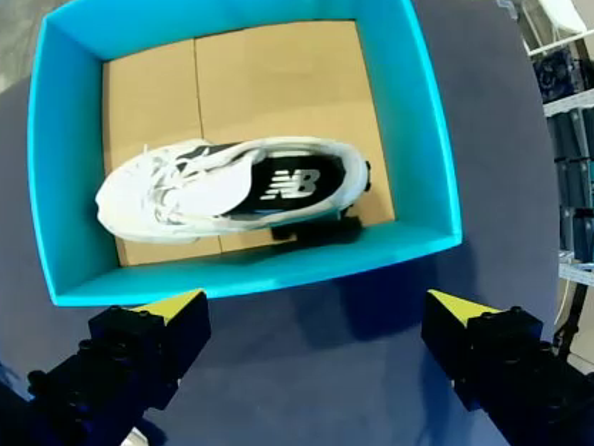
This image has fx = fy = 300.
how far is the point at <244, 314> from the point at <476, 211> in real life 33.5 cm
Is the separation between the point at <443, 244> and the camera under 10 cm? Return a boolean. false
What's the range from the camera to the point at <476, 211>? 35.9 cm
